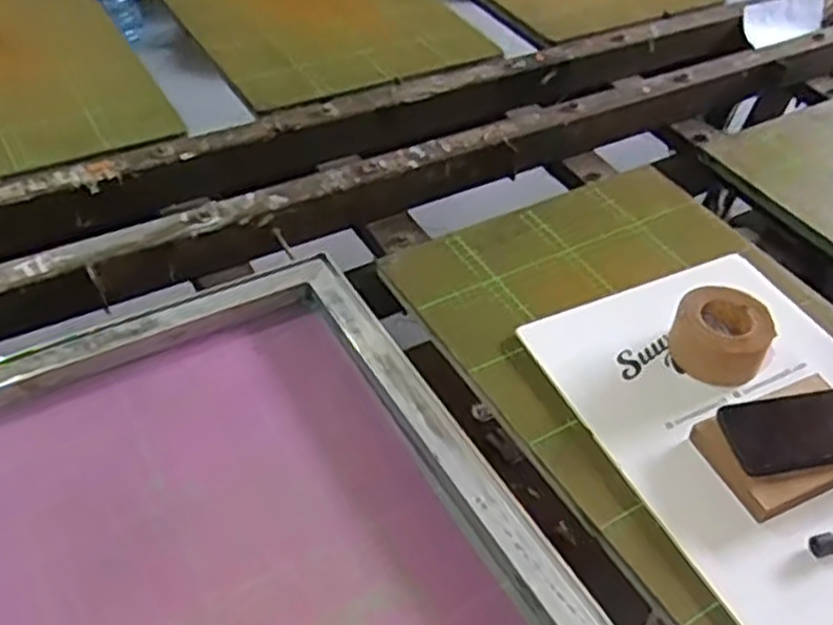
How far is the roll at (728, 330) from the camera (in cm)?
79.0
